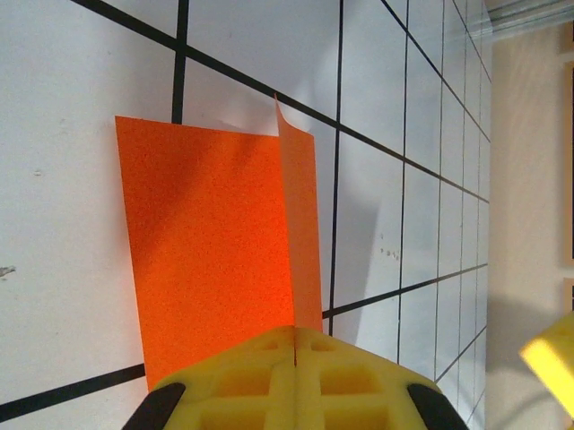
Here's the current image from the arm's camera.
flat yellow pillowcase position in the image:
Not in frame
paper visible:
Yes
